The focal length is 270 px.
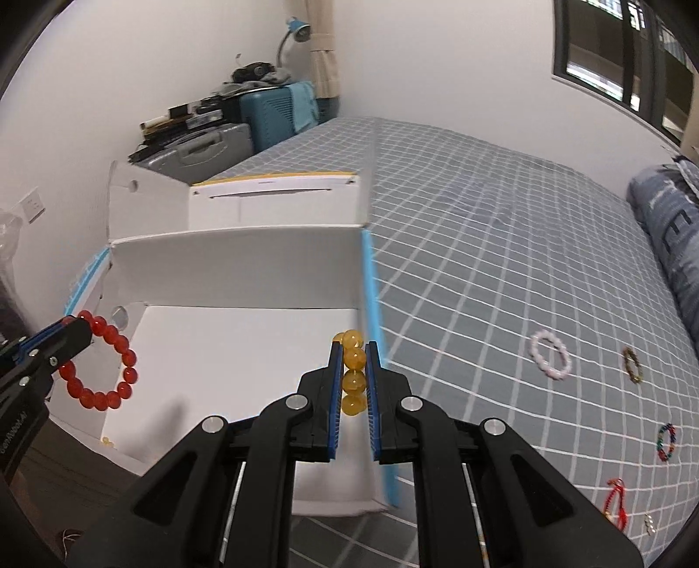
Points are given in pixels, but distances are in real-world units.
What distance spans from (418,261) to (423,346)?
163 millimetres

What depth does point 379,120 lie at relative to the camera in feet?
3.422

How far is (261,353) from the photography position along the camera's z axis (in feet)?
0.928

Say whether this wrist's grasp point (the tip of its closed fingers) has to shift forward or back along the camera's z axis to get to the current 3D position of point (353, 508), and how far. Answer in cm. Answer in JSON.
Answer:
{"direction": "back", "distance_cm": 3.1}

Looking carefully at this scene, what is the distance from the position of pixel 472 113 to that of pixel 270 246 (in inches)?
41.81

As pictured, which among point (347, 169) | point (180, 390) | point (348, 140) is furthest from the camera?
point (348, 140)

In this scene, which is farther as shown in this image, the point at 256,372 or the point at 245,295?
the point at 245,295

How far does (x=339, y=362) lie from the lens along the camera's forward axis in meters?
0.100

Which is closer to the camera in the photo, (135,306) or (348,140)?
(135,306)

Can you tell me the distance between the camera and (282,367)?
0.273m

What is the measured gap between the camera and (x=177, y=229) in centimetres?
41.1

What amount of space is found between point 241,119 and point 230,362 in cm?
100.0

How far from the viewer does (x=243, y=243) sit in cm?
25.5

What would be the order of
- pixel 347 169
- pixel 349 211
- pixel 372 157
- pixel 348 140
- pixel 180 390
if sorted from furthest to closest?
pixel 348 140 → pixel 372 157 → pixel 347 169 → pixel 349 211 → pixel 180 390

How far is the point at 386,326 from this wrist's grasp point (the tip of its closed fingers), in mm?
191

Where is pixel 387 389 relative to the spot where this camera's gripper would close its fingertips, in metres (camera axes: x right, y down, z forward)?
(0.009, -0.003, -0.048)

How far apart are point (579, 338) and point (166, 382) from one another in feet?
1.838

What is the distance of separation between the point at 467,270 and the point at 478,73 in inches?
36.87

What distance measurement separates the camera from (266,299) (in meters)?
0.315

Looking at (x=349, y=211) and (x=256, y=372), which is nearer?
(x=256, y=372)

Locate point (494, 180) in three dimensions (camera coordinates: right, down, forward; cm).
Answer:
(43.2, -32.8, 72.6)

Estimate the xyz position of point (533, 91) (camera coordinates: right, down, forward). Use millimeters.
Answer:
(685, -752, 667)

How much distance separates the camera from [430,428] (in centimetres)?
6.2

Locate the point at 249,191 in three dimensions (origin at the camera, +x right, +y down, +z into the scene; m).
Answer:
(-0.201, -0.173, 0.451)

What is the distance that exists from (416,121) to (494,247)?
33.53 inches

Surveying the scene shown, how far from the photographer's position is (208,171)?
2.509 ft

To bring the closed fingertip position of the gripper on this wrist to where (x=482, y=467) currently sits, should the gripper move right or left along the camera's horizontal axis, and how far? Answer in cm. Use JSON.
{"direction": "right", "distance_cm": 3.1}
